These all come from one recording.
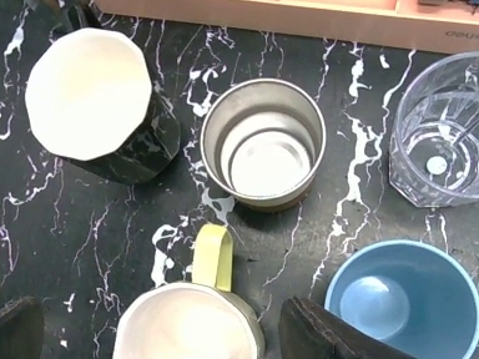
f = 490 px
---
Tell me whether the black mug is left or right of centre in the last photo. left
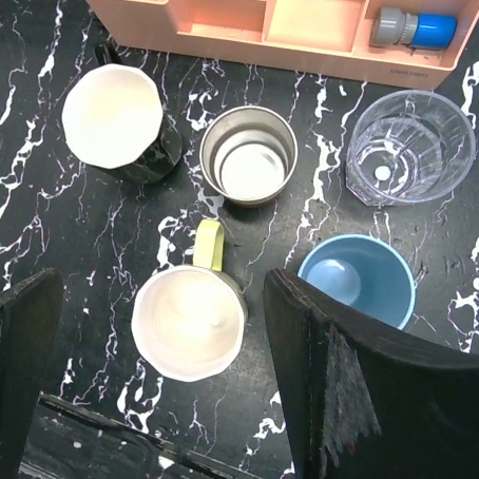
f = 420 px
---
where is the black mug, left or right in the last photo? left
